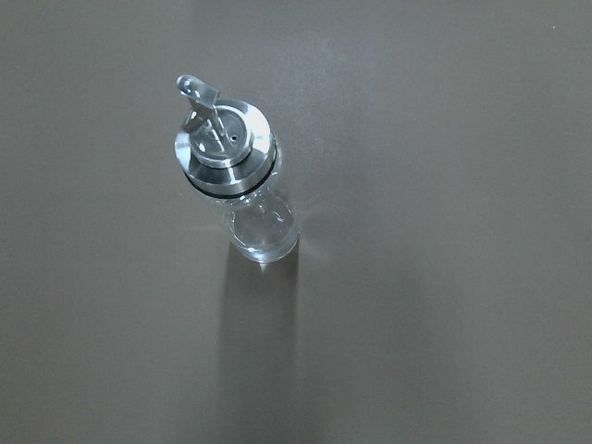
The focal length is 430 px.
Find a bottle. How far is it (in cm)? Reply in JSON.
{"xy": [227, 148], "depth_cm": 21.6}
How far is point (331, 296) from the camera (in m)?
0.362
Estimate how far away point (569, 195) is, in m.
0.379
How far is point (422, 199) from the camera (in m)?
0.384
